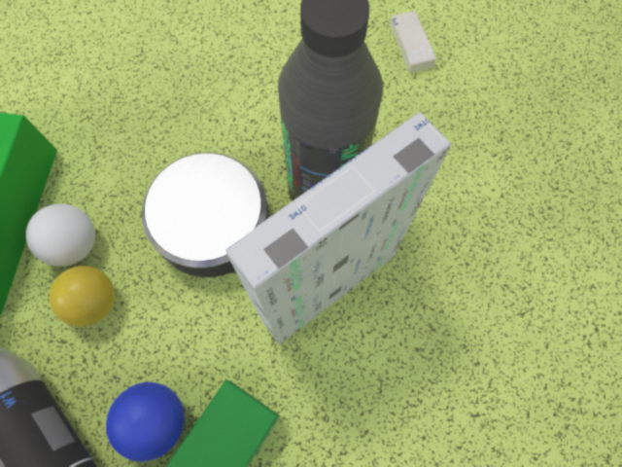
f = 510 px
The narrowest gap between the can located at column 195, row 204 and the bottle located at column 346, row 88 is 18 mm.
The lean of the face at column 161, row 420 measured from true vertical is 50°.
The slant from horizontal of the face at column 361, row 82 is 67°.
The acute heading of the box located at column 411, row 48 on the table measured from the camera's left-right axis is 74°.
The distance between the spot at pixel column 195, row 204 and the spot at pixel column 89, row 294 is 88 mm.
